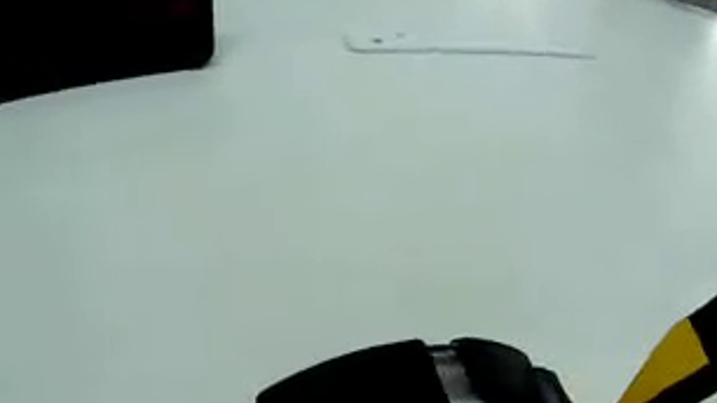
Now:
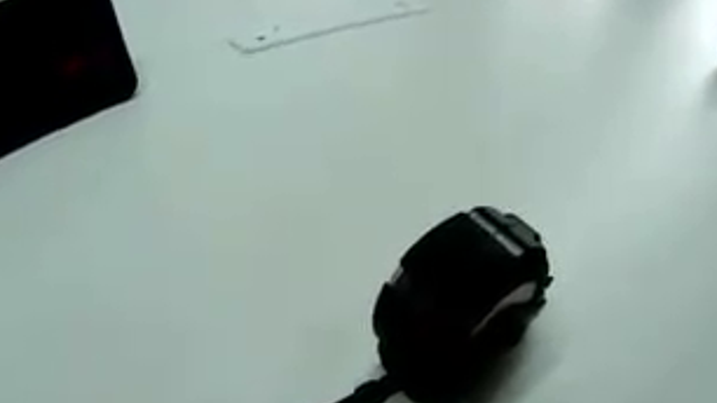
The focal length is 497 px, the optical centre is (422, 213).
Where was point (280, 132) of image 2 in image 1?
[335, 142]
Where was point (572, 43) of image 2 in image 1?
out of view
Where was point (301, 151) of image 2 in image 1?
[346, 170]
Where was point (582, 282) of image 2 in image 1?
out of view
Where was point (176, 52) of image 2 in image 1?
[281, 34]
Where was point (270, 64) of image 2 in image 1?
[373, 69]
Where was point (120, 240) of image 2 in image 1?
[89, 207]
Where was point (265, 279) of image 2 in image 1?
[200, 315]
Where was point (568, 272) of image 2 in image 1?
out of view
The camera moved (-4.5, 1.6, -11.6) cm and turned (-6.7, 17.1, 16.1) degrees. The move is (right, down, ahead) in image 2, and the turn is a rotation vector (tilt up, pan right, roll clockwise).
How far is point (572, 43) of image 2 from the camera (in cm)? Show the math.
In image 1: out of view, so can't triangulate
Depth ≈ 65.6 cm
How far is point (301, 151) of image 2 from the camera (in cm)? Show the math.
In image 1: (346, 170)
Lens distortion: small
With the camera's turn undone = (346, 170) rotated by (6.7, -17.1, -16.1) degrees = (162, 152)
Parallax in x = 162 - 301 = -139 px
Pixels from centre = 162 - 422 = -260 px
Depth = (focal length × move right - pixels from centre × move ahead) / parallax = (497 × (-4.5) - (-260) × (-11.6)) / (-139) = (-2236.5 - 3016) / (-139) = -5252.5 / (-139) = 37.8 cm
